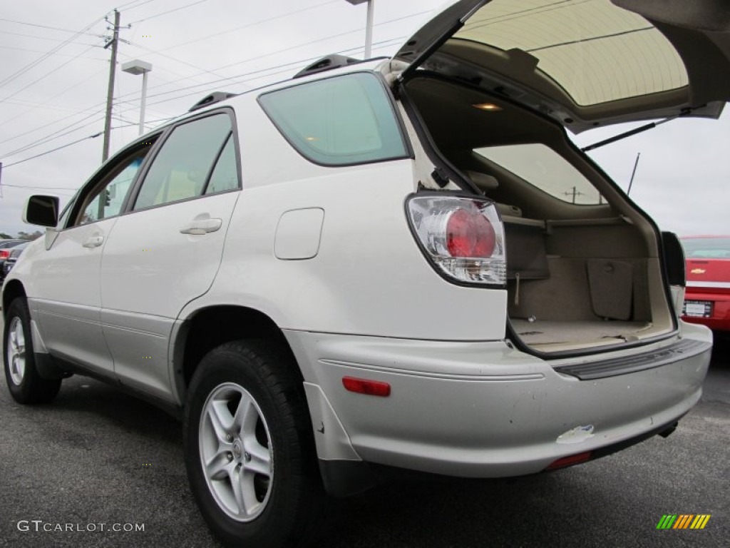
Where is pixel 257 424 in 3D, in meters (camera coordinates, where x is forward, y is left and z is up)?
(2.15, 0.42, -0.58)

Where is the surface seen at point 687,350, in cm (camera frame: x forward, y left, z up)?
(223, -130, -31)

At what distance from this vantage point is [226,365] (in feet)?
6.95

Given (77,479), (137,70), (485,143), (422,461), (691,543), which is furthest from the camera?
(137,70)

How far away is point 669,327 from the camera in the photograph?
2604mm

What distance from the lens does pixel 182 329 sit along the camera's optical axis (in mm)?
2393

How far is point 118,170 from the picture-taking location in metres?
3.54

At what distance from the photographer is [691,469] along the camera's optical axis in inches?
122

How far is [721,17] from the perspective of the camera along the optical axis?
5.50 ft

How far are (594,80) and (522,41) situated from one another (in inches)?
25.2

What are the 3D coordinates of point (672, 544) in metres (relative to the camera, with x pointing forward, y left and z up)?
(2.27, -1.26, -1.11)

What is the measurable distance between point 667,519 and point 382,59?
2.35 m

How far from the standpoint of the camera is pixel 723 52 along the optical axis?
2.24 m

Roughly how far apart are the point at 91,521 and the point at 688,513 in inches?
105

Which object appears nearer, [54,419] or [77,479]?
[77,479]

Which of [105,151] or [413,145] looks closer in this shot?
[413,145]

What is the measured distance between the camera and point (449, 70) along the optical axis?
7.92ft

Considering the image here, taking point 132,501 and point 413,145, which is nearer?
point 413,145

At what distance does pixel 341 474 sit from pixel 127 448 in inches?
78.2

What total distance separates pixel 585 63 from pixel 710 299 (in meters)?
3.71

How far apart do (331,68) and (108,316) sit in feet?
5.62

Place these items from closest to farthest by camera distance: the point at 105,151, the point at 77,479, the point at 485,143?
the point at 77,479 < the point at 485,143 < the point at 105,151

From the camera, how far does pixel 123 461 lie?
302 cm
